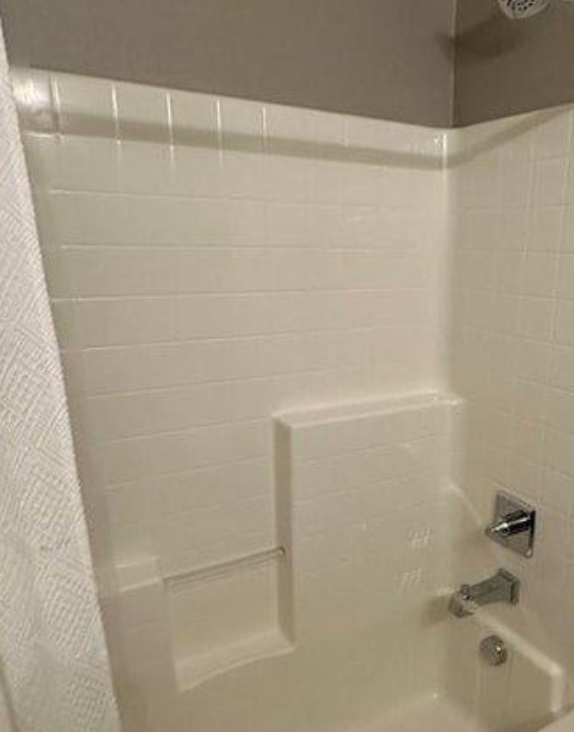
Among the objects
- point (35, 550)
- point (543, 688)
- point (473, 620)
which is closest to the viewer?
point (35, 550)

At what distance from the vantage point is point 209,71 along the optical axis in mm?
1270

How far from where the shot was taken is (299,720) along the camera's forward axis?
1481mm

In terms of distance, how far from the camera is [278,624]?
4.92 feet

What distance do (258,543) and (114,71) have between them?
3.39 feet

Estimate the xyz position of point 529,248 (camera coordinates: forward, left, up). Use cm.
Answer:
(126, -55, 26)

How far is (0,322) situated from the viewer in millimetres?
587

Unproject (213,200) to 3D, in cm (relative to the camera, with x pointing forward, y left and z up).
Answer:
(129, 14, 33)

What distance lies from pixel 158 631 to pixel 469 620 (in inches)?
31.6

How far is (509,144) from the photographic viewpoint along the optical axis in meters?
1.30

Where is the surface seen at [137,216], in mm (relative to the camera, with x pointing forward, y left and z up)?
(1243, 272, 282)

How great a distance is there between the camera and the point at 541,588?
1.28 m

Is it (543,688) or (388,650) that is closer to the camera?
(543,688)

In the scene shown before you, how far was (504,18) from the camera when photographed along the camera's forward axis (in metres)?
1.31

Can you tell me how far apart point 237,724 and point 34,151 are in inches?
51.7

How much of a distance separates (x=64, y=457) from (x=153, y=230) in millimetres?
741

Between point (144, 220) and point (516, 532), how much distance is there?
3.50 feet

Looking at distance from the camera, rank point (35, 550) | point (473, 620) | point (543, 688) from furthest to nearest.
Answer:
1. point (473, 620)
2. point (543, 688)
3. point (35, 550)

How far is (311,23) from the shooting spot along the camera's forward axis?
52.5 inches

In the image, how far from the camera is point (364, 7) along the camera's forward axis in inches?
54.0

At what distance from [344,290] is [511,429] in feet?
1.71

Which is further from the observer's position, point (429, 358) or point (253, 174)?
point (429, 358)

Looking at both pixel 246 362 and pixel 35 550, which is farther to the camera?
pixel 246 362
